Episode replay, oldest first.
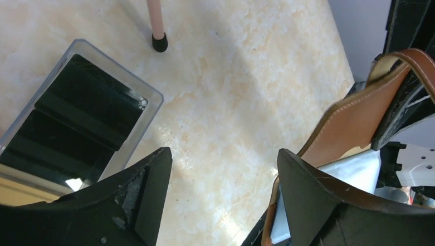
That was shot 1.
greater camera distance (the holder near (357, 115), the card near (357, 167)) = The card.
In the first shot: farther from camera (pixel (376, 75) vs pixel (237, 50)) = Pixel (237, 50).
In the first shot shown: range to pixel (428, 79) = 4.4 inches.
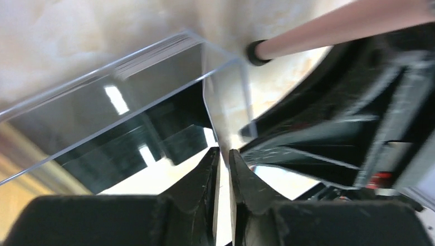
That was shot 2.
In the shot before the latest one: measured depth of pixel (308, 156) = 5.2 inches.
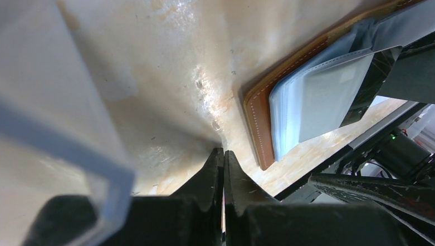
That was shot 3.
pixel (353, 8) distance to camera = 5.0 inches.
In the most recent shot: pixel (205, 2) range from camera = 3.2 inches.
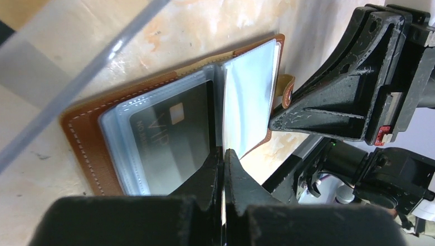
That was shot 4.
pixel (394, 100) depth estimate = 6.9 inches.
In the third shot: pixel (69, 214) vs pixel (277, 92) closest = Pixel (69, 214).
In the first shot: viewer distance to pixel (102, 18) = 11.0 inches.
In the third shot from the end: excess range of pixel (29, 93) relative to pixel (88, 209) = 4.2 inches.
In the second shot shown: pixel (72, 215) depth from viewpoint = 1.3 inches.
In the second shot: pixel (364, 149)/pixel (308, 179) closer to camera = Pixel (364, 149).
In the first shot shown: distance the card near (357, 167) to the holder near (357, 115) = 2.5 inches.
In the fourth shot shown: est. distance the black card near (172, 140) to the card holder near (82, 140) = 1.9 inches.
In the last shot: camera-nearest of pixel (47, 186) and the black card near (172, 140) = Pixel (47, 186).
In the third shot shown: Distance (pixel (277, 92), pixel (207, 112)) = 1.6 inches.
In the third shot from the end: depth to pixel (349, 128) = 5.2 inches.
